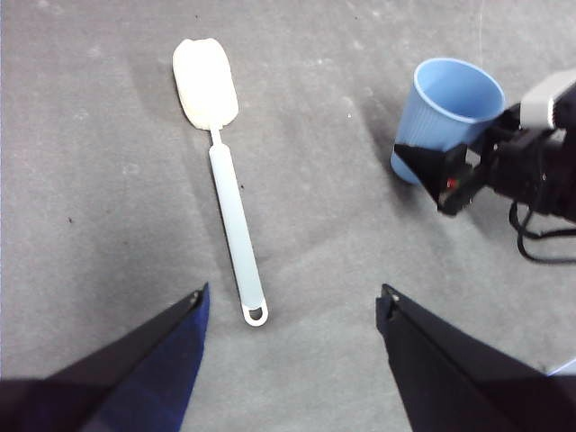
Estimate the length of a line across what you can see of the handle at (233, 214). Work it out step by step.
Physical size ≈ 16.8 cm
Edges: (218, 142), (258, 326)
Size in pixels = √((258 - 218)² + (326 - 142)²) = 188 px
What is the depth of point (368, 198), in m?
0.426
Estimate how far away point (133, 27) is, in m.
0.454
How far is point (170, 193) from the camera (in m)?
0.366
